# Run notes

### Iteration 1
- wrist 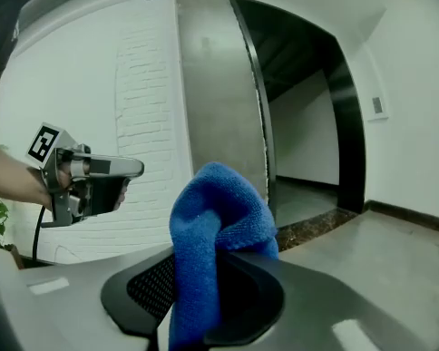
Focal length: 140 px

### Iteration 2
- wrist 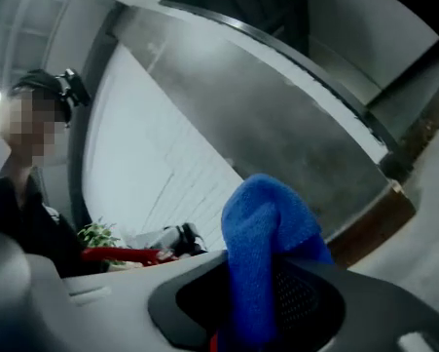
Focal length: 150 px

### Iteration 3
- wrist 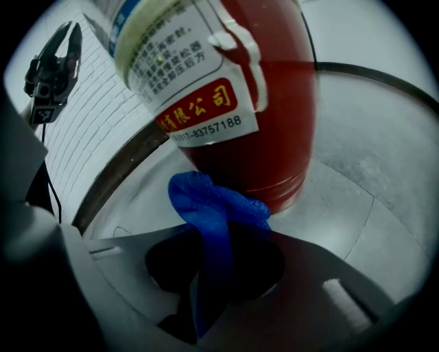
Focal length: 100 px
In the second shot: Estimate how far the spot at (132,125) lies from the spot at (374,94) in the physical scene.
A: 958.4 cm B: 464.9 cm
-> B: 464.9 cm
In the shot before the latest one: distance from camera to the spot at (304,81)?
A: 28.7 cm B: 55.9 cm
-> B: 55.9 cm
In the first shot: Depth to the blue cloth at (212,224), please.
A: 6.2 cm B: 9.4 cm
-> B: 9.4 cm
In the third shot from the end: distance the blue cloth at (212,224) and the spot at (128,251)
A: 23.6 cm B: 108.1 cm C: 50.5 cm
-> B: 108.1 cm
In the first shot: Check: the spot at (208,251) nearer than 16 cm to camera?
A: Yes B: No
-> A: Yes
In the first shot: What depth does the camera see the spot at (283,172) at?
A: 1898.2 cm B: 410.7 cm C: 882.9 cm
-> B: 410.7 cm
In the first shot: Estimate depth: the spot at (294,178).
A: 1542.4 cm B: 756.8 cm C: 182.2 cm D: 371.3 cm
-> D: 371.3 cm
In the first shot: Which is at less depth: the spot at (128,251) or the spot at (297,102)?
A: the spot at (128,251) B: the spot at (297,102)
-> A: the spot at (128,251)
